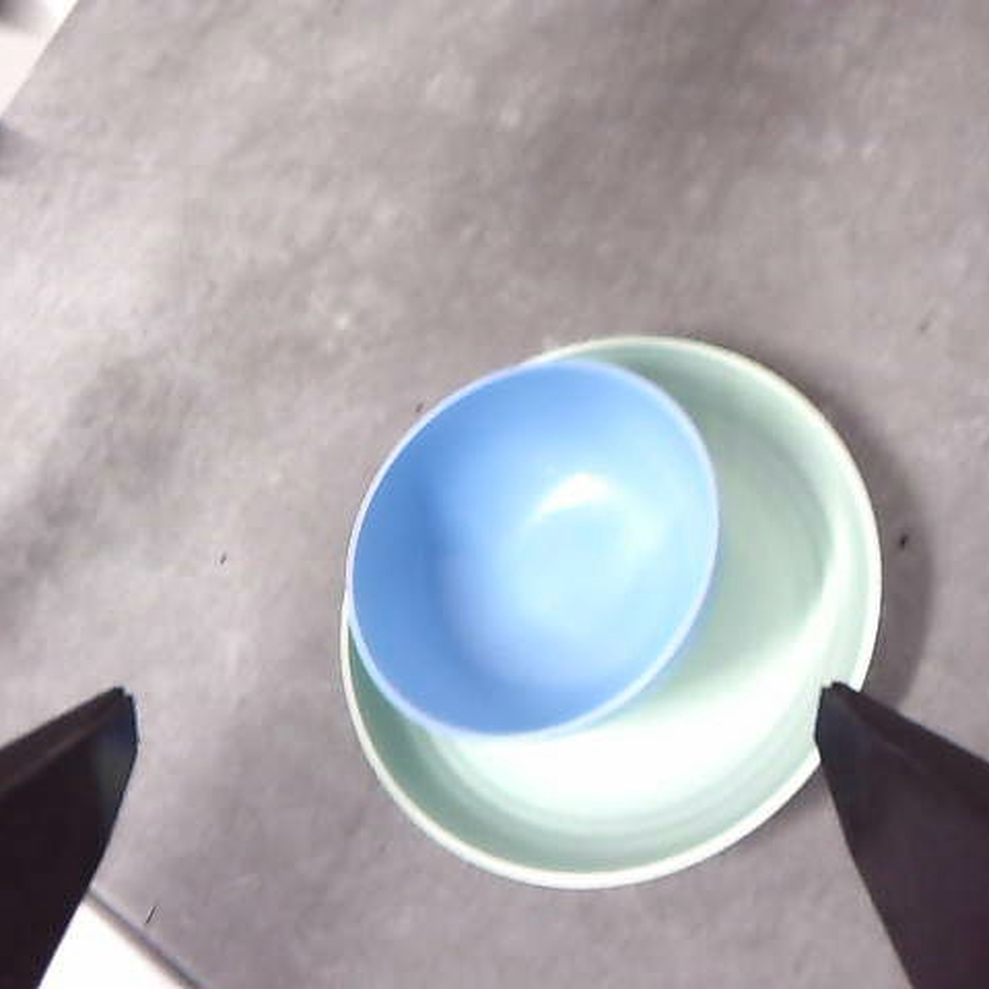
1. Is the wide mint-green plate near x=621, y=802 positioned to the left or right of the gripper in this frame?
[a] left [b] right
[b]
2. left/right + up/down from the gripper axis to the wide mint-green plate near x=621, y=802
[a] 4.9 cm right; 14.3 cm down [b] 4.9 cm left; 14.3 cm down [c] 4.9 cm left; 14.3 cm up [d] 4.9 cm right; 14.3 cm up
[a]
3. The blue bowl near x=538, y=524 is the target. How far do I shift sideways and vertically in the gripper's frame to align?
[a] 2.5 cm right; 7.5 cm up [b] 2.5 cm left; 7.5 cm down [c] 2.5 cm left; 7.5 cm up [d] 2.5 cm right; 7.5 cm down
[d]
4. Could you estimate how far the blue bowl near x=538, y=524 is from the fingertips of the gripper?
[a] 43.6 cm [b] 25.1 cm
[b]
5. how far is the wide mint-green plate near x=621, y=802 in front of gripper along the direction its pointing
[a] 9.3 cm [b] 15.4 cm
[b]
